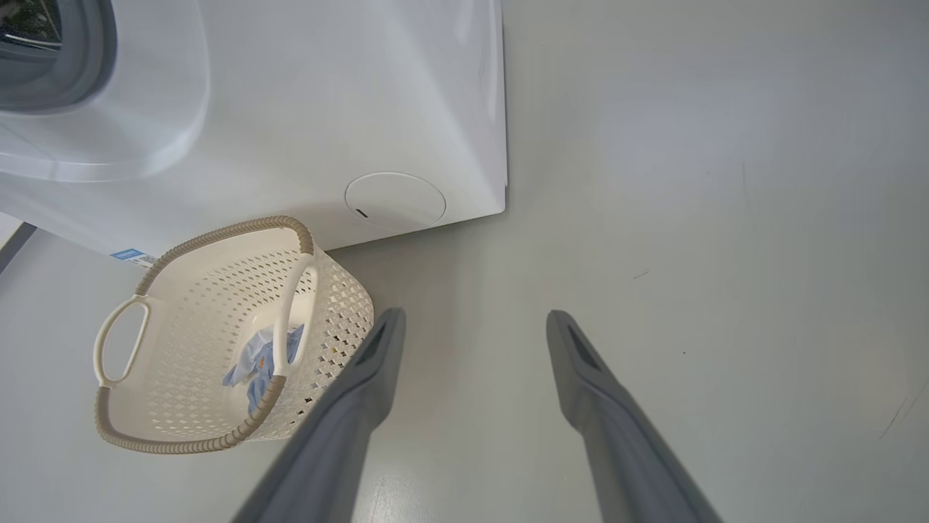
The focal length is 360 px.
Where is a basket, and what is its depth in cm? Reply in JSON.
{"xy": [243, 280], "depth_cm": 45.9}
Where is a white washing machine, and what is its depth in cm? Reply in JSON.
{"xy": [205, 115], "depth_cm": 26.7}
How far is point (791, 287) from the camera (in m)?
0.27
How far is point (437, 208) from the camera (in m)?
0.39
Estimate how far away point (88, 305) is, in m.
0.70
